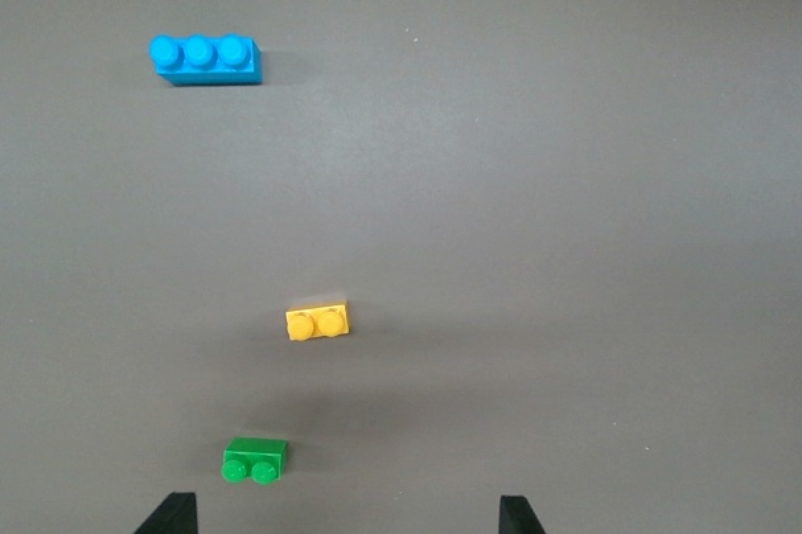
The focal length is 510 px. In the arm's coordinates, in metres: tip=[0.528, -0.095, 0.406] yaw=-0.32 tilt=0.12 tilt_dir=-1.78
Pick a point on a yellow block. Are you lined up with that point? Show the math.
Yellow block: at (324, 320)
Spot straight below the gripper: (368, 290)
Gap right in the picture ~ -0.046 m
Gap up in the picture ~ -0.023 m
Picture right, in the arm's axes = (cos(yaw), sin(yaw)) = (cos(-0.32), sin(-0.32)) = (0.949, -0.315)
Picture up, in the arm's axes = (-sin(yaw), cos(yaw)) = (0.315, 0.949)
Move = gap right * picture right + gap up * picture up = -0.046 * (0.949, -0.315) + (-0.023) * (0.315, 0.949) = (-0.051, -0.007) m
Target = tip + move = (0.528, -0.095) + (-0.051, -0.007) = (0.477, -0.102) m
Distance to move = sqrt((-0.051)**2 + (-0.007)**2) = 0.051 m
Lined up (within 0.02 m)? 0.051 >= 0.02, so no
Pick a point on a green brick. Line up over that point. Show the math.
Green brick: at (256, 459)
Spot straight below the gripper: (368, 290)
Gap right in the picture ~ -0.127 m
Gap up in the picture ~ -0.177 m
Picture right, in the arm's axes = (cos(yaw), sin(yaw)) = (cos(-0.32), sin(-0.32)) = (0.949, -0.315)
Picture up, in the arm's axes = (-sin(yaw), cos(yaw)) = (0.315, 0.949)
Move = gap right * picture right + gap up * picture up = -0.127 * (0.949, -0.315) + (-0.177) * (0.315, 0.949) = (-0.176, -0.128) m
Target = tip + move = (0.528, -0.095) + (-0.176, -0.128) = (0.352, -0.223) m
Distance to move = sqrt((-0.176)**2 + (-0.128)**2) = 0.218 m
Already lined up (within 0.02 m)? 0.218 >= 0.02, so no
